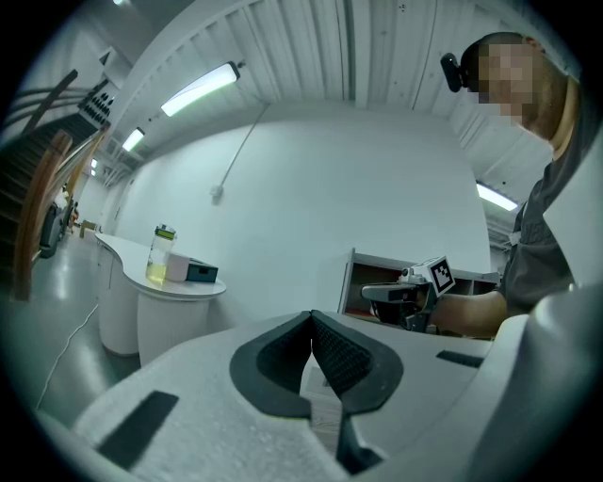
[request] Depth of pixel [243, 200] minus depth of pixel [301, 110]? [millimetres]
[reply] -185
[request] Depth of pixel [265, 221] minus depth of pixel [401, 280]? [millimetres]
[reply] 565
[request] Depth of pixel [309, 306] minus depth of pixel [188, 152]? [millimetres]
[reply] -633
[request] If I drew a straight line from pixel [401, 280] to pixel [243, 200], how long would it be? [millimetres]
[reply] 972
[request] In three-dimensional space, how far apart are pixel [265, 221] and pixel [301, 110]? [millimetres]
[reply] 1200
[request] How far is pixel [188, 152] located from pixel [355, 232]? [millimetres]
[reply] 2086
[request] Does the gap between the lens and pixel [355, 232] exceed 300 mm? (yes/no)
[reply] Yes.
